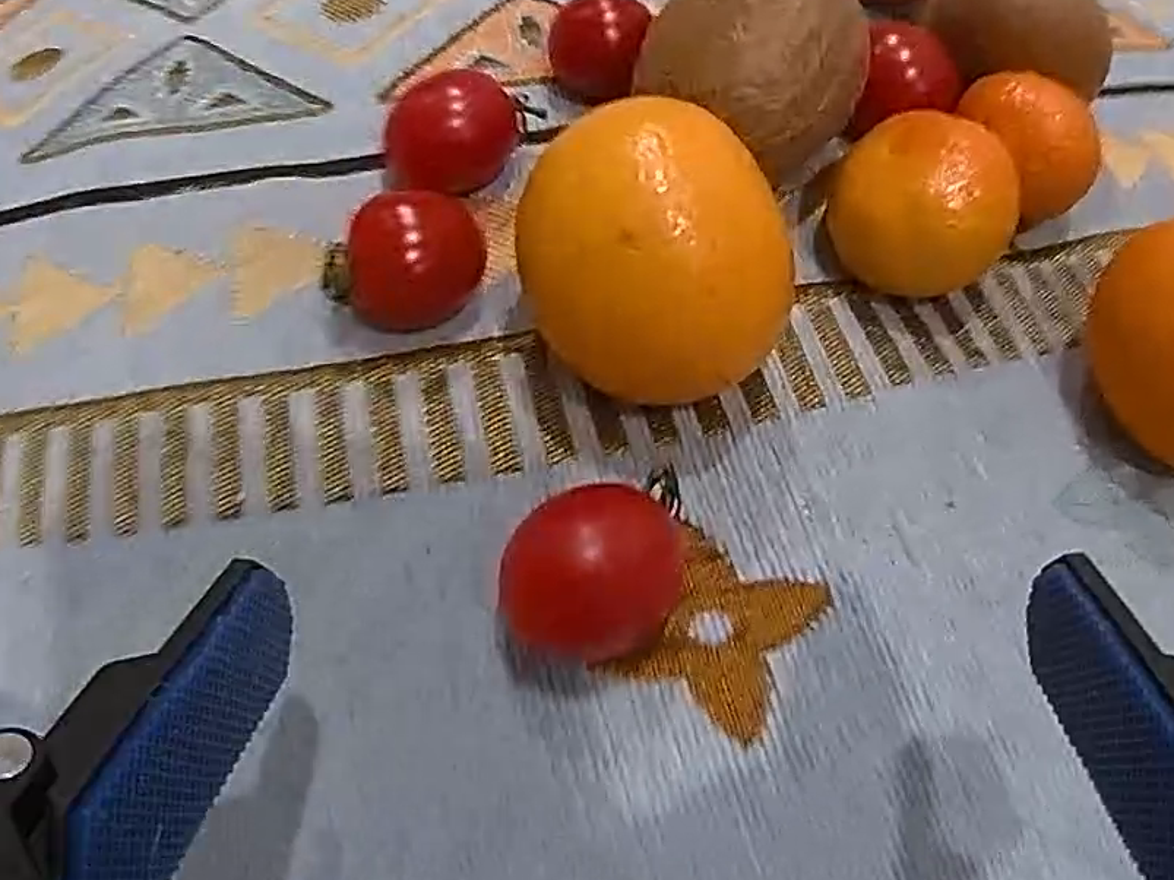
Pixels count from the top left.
Q1. Down or up in the picture: which way must the tomato near <591, 576> go to end up at the small red fruit near <413, 253>?
A1. up

Q2. The tomato near <591, 576> doesn't move. Which way, right or left, does the small red fruit near <413, 253> need to travel in the image to reach it?
A2. right

Q3. Is the tomato near <591, 576> less broad than 0.06 metres?
A3. yes

Q4. Based on the image, is the small red fruit near <413, 253> more than 0.041 metres across?
A4. no

